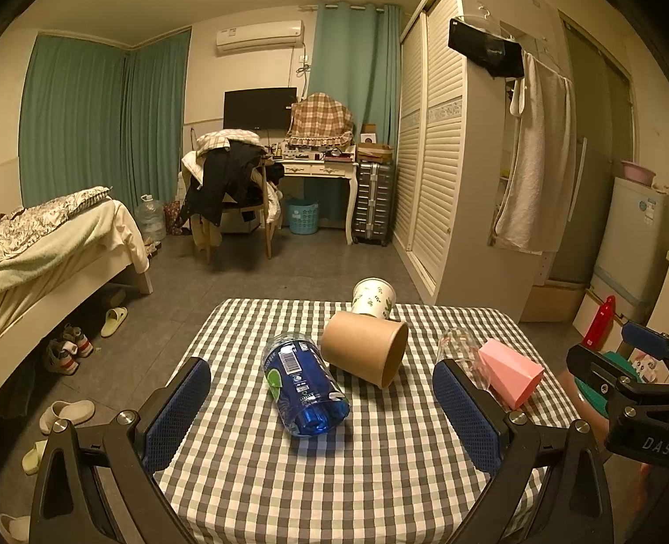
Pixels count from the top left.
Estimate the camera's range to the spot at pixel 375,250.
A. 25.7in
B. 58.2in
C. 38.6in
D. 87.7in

D. 87.7in

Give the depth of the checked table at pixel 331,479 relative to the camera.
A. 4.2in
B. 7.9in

B. 7.9in

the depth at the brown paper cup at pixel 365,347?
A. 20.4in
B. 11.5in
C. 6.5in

B. 11.5in

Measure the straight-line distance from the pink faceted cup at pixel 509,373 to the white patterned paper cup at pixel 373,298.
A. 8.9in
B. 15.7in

A. 8.9in

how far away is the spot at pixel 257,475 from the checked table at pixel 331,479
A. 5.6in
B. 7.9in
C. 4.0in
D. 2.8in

D. 2.8in

